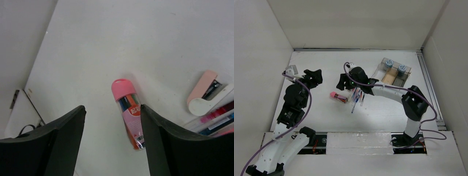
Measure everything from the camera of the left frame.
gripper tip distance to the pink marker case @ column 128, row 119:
11 centimeters
